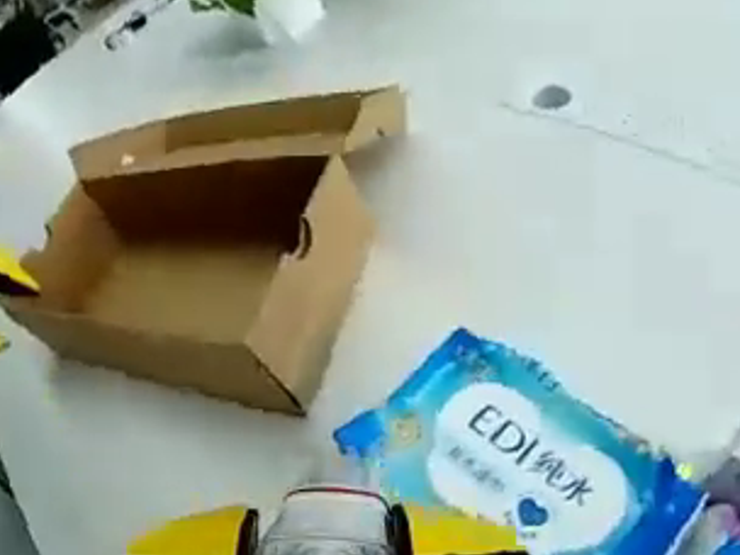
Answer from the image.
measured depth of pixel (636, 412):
26.4 cm.
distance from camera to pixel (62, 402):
39.2 cm.
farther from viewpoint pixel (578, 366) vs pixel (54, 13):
Pixel (54, 13).
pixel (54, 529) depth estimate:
31.1 cm.
